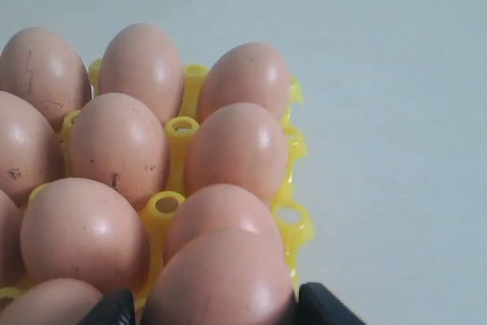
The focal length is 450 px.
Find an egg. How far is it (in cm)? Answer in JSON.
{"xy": [141, 67], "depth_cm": 20.6}
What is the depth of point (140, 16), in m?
0.363
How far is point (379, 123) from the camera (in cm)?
28.8
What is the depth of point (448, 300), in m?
0.211
